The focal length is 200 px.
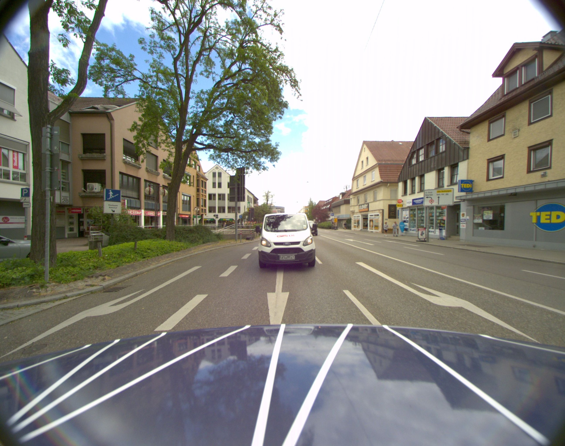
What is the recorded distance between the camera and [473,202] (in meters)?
14.3

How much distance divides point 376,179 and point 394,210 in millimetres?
5359

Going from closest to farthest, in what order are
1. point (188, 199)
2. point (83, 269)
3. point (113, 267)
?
point (83, 269), point (113, 267), point (188, 199)

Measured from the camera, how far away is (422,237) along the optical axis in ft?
50.8

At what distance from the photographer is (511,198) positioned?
1186 cm

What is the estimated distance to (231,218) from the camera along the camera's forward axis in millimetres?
55023

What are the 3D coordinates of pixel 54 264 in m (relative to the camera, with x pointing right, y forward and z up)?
(-6.32, 5.48, -1.07)

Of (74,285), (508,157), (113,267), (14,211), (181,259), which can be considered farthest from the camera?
(14,211)

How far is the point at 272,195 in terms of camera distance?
75.2 metres

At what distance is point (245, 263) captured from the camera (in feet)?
27.7

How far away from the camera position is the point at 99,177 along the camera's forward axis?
20.9 m

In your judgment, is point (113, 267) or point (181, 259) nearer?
point (113, 267)

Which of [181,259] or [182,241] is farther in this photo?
[182,241]

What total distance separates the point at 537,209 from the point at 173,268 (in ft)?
60.8

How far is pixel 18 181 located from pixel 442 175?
33518 millimetres

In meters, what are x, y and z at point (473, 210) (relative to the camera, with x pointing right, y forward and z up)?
(13.58, 14.19, 1.08)

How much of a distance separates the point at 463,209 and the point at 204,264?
734 inches

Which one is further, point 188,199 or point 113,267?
point 188,199

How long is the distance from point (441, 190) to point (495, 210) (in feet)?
14.0

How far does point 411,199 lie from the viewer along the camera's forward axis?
21405 millimetres

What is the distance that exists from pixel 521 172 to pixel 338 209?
50.3 m

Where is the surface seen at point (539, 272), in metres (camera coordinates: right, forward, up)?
(8.54, 6.61, -1.57)

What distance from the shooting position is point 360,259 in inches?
340
